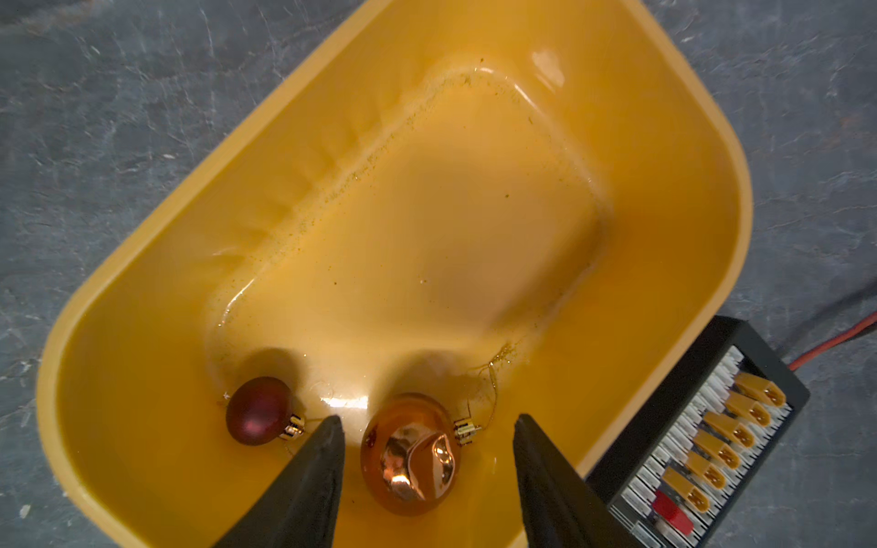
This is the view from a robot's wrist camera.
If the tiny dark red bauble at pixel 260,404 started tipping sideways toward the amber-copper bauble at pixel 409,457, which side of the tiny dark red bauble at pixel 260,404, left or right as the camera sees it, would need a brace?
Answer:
right
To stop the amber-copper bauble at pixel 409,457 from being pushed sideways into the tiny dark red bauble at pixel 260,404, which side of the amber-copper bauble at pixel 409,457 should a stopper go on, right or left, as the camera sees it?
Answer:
left
